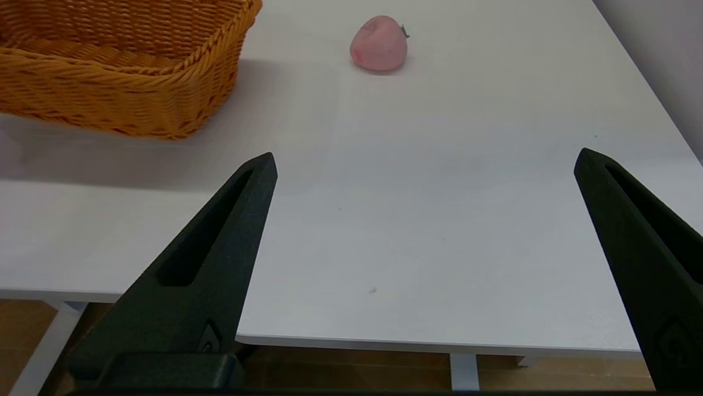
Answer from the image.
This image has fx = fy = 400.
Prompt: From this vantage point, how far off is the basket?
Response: 16.6 in

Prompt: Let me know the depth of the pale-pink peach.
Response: 15.6 in

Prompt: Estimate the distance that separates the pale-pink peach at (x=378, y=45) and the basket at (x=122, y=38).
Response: 11.3 in

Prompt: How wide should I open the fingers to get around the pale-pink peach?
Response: 2.3 in

